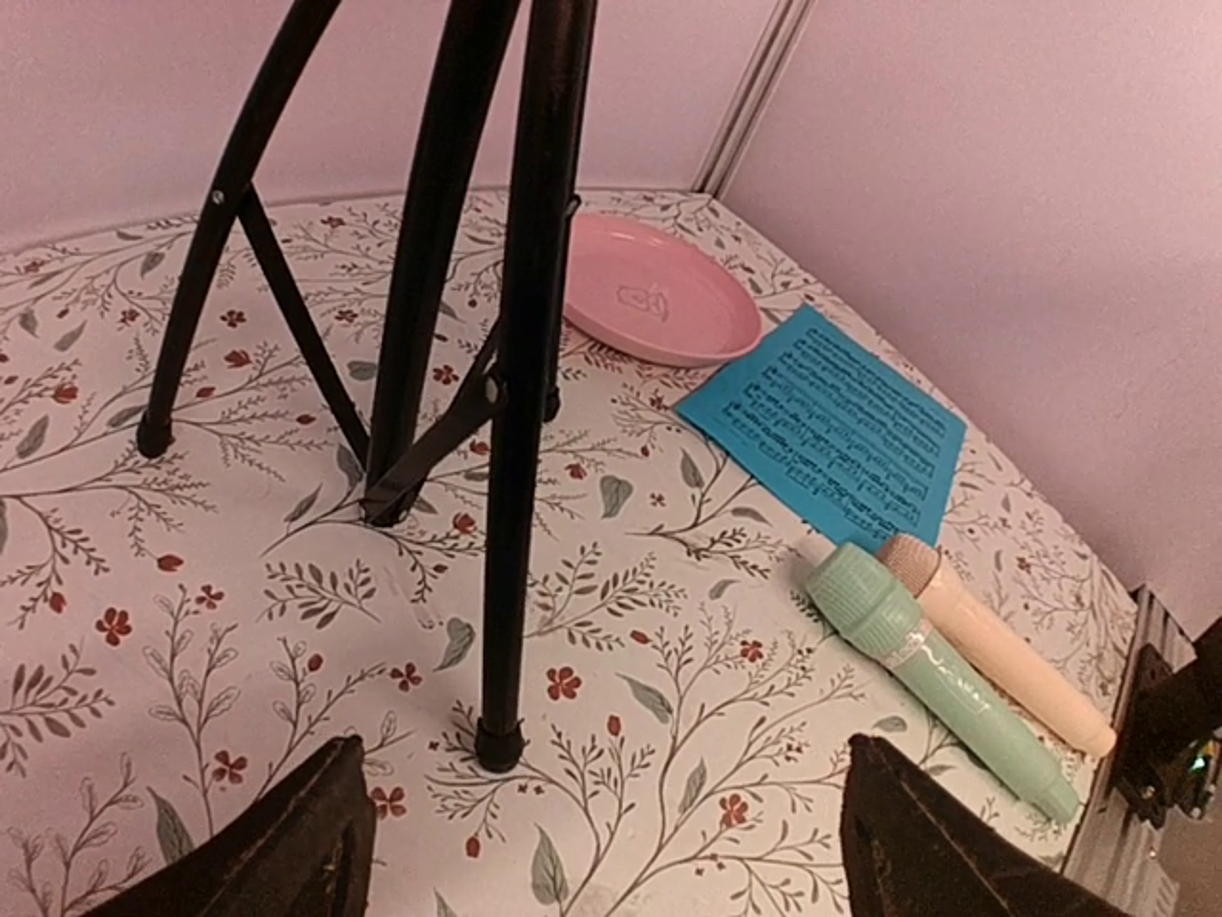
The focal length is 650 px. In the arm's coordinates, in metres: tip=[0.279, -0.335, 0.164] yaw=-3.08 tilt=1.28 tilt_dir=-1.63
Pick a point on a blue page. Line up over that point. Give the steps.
Blue page: pixel (833, 430)
Going straight down, the gripper lands at: (453, 889)
Gap right in the image ≈ 0.246 m
Gap up in the image ≈ 0.334 m
Image right, in the arm's axes = (cos(yaw), sin(yaw)) = (cos(-3.08), sin(-3.08)) = (-0.998, -0.062)
Image up, in the arm's axes = (-sin(yaw), cos(yaw)) = (0.062, -0.998)
Move = gap right × image right + gap up × image up = 0.246 × (-0.998, -0.062) + 0.334 × (0.062, -0.998) = (-0.225, -0.349) m
Goal = tip + move = (0.279, -0.335) + (-0.225, -0.349) = (0.054, -0.684) m
Distance to move = √((-0.225)² + (-0.349)²) = 0.415 m
Lined up before the move (within 0.02 m)? 0.415 ≥ 0.02, so no
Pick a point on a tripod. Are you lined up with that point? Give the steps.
Tripod: pixel (506, 390)
Going straight down, the gripper lands at: (453, 889)
Gap right in the image ≈ -0.024 m, ignoring height (the point only appears right of the landing spot because of the viewpoint)
Gap up in the image ≈ 0.091 m
Image right, in the arm's axes = (cos(yaw), sin(yaw)) = (cos(-3.08), sin(-3.08)) = (-0.998, -0.062)
Image up, in the arm's axes = (-sin(yaw), cos(yaw)) = (0.062, -0.998)
Move = gap right × image right + gap up × image up = -0.024 × (-0.998, -0.062) + 0.091 × (0.062, -0.998) = (0.030, -0.089) m
Goal = tip + move = (0.279, -0.335) + (0.030, -0.089) = (0.309, -0.424) m
Distance to move = √(0.030² + (-0.089)²) = 0.094 m
Lined up (within 0.02 m)? 0.094 ≥ 0.02, so no
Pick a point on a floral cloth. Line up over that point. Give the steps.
Floral cloth: pixel (210, 619)
Going straight down, the gripper lands at: (453, 889)
Gap right in the image ≈ -0.117 m
Gap up in the image ≈ 0.087 m
Image right, in the arm's axes = (cos(yaw), sin(yaw)) = (cos(-3.08), sin(-3.08)) = (-0.998, -0.062)
Image up, in the arm's axes = (-sin(yaw), cos(yaw)) = (0.062, -0.998)
Move = gap right × image right + gap up × image up = -0.117 × (-0.998, -0.062) + 0.087 × (0.062, -0.998) = (0.122, -0.080) m
Goal = tip + move = (0.279, -0.335) + (0.122, -0.080) = (0.401, -0.415) m
Distance to move = √(0.122² + (-0.080)²) = 0.146 m
Lined up before the move (within 0.02 m)? 0.146 ≥ 0.02, so no
